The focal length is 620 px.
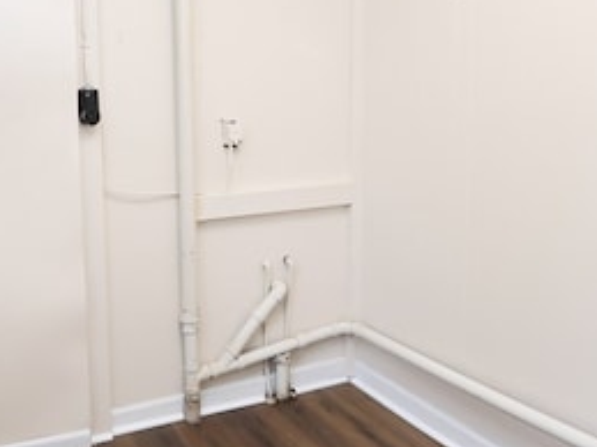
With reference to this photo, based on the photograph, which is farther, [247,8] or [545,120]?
[247,8]

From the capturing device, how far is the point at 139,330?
8.08 ft

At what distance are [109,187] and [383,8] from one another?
4.40ft

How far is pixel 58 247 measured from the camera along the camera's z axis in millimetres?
2152

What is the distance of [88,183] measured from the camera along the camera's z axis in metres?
2.21

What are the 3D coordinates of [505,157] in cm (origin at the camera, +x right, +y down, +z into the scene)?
(66, -23, 218)

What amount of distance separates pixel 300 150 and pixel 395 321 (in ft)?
2.68

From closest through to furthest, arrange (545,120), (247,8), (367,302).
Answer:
1. (545,120)
2. (247,8)
3. (367,302)

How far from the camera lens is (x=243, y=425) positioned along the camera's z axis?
260 centimetres

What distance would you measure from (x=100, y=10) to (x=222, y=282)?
120 centimetres

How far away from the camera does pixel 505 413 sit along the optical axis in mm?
2291

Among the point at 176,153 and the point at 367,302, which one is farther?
the point at 367,302

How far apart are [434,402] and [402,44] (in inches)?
55.4

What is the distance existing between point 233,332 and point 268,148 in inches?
31.4

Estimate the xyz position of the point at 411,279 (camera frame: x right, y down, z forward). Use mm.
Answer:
(428, 214, 2646)

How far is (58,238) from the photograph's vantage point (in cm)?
215

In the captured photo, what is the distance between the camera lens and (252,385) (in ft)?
9.10

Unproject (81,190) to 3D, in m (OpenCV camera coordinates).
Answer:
(-0.80, -0.13, 2.20)

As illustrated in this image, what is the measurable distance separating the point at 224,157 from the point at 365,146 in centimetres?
66

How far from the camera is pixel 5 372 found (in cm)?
213

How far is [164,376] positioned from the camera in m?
2.55

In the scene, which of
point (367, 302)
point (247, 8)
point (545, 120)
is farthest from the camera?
point (367, 302)
